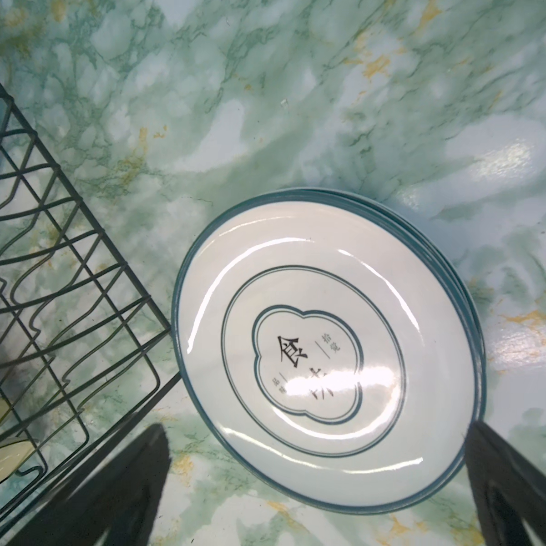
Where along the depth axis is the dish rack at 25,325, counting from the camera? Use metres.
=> About 0.33 m.
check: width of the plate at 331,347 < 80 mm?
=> No.
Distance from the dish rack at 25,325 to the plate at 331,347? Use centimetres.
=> About 36 cm.
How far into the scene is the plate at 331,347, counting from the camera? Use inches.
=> About 7 in.
